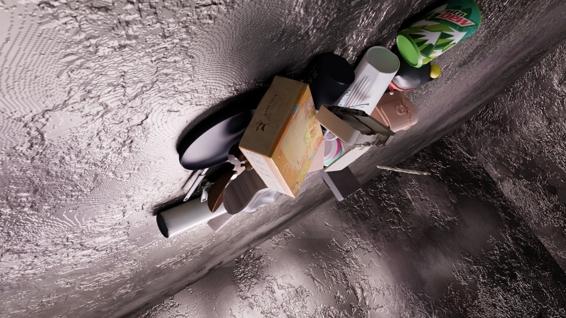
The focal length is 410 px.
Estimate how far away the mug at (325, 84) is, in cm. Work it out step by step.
Edges: (352, 66), (315, 108)
Actual size parallel to the image plane ≈ 10.2 cm
Size in pixels = √((352 - 315)² + (108 - 66)²) = 56 px
Depth = focal length · actual size / size in pixels = 410 · 10.2 / 56 = 74.7 cm
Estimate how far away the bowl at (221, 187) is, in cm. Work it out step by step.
Edges: (233, 170), (211, 212)
Actual size parallel to the image plane ≈ 11.5 cm
Size in pixels = √((233 - 211)² + (212 - 170)²) = 47 px
Depth = focal length · actual size / size in pixels = 410 · 11.5 / 47 = 100.3 cm
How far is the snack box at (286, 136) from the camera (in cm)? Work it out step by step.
Edges: (308, 84), (262, 180)
Actual size parallel to the image plane ≈ 19.2 cm
Size in pixels = √((308 - 262)² + (180 - 84)²) = 106 px
Depth = focal length · actual size / size in pixels = 410 · 19.2 / 106 = 74.3 cm
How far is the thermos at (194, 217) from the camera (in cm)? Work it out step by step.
Edges: (159, 230), (222, 203)
Actual size parallel to the image plane ≈ 17.5 cm
Size in pixels = √((222 - 159)² + (230 - 203)²) = 69 px
Depth = focal length · actual size / size in pixels = 410 · 17.5 / 69 = 104.0 cm
